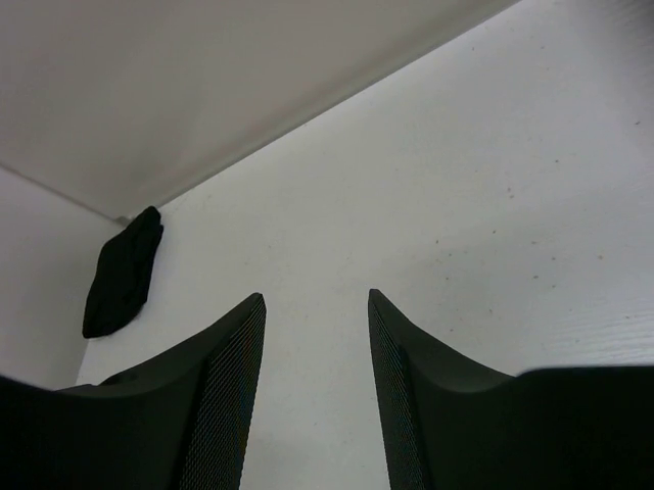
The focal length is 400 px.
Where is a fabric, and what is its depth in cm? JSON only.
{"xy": [117, 298], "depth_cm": 68.2}
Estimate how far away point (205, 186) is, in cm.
71.5
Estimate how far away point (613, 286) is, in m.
0.280
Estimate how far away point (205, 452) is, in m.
0.081
